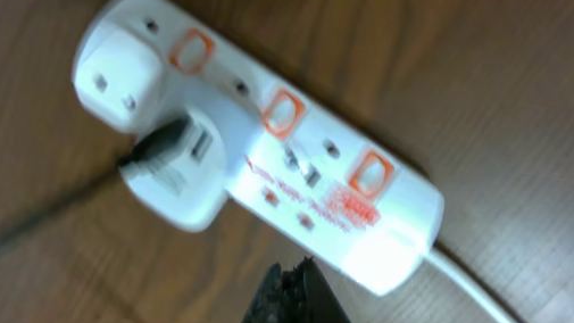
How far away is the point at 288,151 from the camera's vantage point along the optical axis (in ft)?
0.600

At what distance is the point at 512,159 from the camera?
19.3 cm

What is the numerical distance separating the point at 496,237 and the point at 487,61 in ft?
0.312

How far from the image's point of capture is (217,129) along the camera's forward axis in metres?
0.151

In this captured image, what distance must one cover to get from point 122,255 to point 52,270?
6.0cm

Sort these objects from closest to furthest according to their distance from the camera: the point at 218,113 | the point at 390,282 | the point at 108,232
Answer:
the point at 218,113 → the point at 390,282 → the point at 108,232

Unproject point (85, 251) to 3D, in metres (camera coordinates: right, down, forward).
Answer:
(-0.139, 0.062, 0.251)

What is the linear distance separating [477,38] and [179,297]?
9.33 inches

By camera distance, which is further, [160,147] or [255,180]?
[255,180]

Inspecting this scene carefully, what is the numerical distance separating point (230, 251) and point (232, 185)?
0.059 meters

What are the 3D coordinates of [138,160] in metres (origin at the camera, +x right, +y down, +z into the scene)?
(-0.065, 0.000, 0.160)

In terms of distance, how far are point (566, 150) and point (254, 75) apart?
0.531ft

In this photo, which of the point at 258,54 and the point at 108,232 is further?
the point at 108,232

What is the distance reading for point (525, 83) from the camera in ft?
0.597

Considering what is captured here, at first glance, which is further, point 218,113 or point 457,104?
point 457,104

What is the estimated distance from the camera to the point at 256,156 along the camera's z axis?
0.185 meters

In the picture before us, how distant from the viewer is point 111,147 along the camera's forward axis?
0.739 ft

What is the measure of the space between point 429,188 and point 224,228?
122 millimetres

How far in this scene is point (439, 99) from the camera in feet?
0.625

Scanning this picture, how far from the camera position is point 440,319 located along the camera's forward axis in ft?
0.727

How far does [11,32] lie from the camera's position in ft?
0.701

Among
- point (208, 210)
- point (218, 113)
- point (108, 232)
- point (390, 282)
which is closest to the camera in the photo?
point (218, 113)

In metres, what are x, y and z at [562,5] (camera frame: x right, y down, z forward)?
(0.127, -0.072, 0.171)
